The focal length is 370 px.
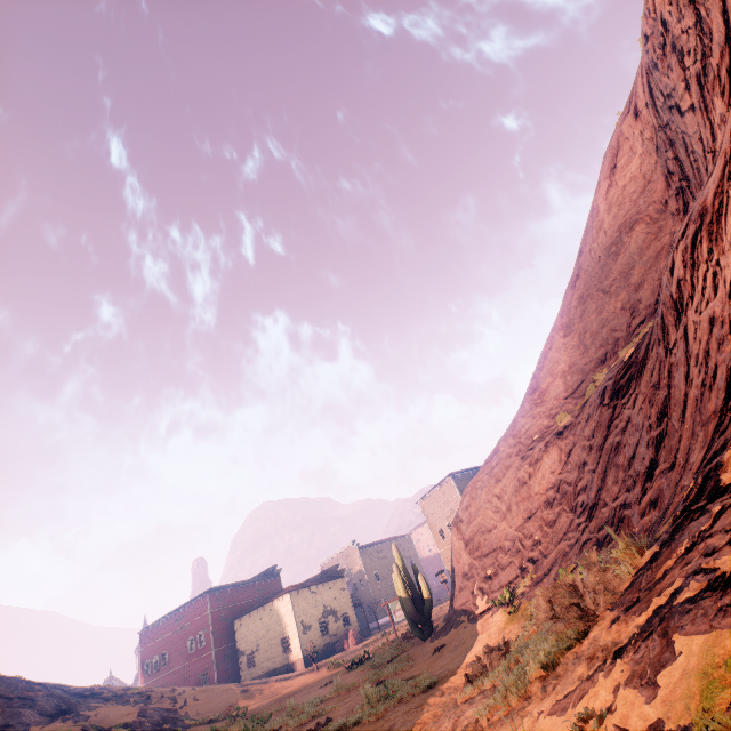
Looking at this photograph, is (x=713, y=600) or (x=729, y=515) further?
(x=729, y=515)

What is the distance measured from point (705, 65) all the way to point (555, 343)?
11.0 metres

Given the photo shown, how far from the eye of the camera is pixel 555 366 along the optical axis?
1625 cm

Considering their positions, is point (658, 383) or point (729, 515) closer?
point (729, 515)

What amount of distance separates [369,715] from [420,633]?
912cm

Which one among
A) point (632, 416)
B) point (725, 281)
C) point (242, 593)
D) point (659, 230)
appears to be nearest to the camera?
point (725, 281)

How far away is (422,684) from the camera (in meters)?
8.98

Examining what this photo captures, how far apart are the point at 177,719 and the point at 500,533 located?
2384 centimetres

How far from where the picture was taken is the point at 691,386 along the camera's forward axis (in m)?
5.19

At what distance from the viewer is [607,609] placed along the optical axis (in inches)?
158

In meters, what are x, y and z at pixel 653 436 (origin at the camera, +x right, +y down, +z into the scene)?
(5.16, 1.28, 6.54)

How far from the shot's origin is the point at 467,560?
632 inches

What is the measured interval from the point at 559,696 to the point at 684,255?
18.6ft

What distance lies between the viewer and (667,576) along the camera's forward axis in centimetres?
306

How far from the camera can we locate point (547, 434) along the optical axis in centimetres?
1400

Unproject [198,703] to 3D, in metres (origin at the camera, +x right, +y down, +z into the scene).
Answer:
(-12.05, 24.31, 26.33)

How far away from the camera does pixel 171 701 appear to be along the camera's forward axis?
26516 millimetres

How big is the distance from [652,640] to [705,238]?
480cm

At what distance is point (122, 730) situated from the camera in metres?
18.6

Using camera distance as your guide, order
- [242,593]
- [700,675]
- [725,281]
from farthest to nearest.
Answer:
1. [242,593]
2. [725,281]
3. [700,675]

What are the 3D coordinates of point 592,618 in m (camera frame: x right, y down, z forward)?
(2.43, 2.71, 3.91)

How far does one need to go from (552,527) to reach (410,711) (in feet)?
21.4

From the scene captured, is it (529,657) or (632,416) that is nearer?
(529,657)
